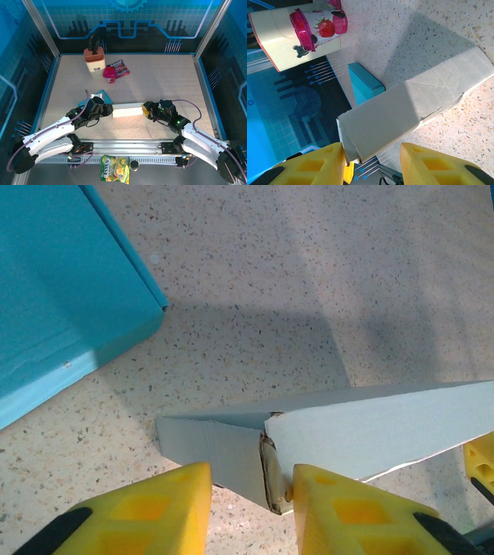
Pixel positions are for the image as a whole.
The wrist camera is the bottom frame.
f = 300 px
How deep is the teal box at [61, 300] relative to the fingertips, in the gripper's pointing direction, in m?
approx. 0.088 metres
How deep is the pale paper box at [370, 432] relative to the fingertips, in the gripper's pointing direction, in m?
approx. 0.031 metres
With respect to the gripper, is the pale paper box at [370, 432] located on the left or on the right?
right
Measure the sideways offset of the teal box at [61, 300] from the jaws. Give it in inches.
4.0 inches left
